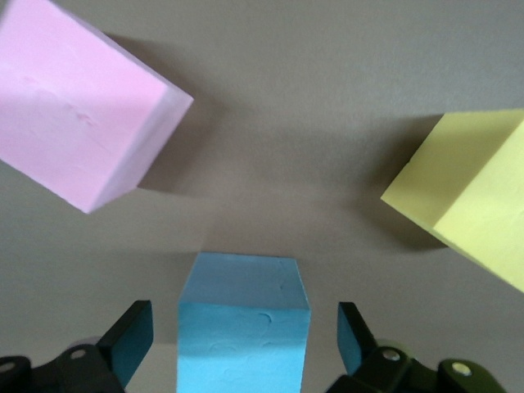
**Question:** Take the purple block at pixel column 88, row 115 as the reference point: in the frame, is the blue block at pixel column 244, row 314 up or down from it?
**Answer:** down

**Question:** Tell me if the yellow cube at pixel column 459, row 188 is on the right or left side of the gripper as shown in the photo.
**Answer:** right

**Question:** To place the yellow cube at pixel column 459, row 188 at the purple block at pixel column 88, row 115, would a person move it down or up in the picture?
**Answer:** up

